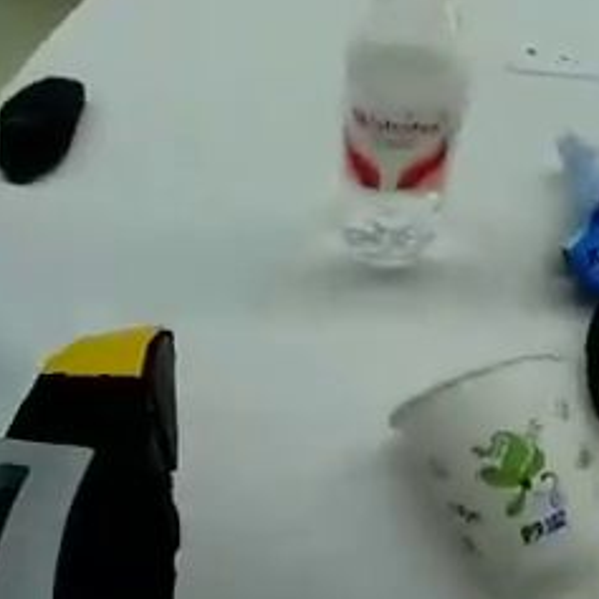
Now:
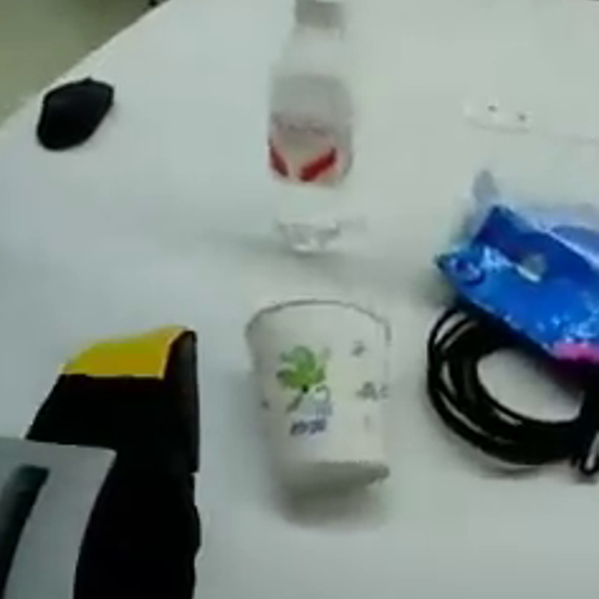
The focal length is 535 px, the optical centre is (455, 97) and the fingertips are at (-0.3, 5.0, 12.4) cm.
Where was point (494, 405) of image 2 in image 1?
out of view
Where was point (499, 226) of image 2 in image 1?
out of view
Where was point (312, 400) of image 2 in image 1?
[538, 494]
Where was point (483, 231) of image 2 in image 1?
out of view
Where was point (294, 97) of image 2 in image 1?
[383, 84]
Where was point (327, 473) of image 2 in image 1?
[564, 563]
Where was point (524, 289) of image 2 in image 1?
out of view
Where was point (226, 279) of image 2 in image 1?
[304, 325]
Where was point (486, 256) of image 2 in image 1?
out of view
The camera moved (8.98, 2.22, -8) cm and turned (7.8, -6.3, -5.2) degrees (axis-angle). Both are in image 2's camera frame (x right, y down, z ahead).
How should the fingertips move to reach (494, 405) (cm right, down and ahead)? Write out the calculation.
In image 1: out of view, so can't triangulate
Estimated depth ≈ 25.7 cm
Right of the camera ≈ 2.1 cm
Down from the camera ≈ 16.8 cm
Offset = (right, down, depth) - fingertips = (2.1, 16.8, 25.7) - (-0.3, 5.0, 12.4) = (2.4, 11.8, 13.3) cm
Is that point where the fingertips would close? no
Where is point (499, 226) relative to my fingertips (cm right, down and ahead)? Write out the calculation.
In image 1: out of view, so can't triangulate
Estimated depth ≈ 34.6 cm
Right of the camera ≈ 2.9 cm
Down from the camera ≈ 8.5 cm
Offset = (right, down, depth) - fingertips = (2.9, 8.5, 34.6) - (-0.3, 5.0, 12.4) = (3.2, 3.5, 22.2) cm
Is that point where the fingertips would close? no
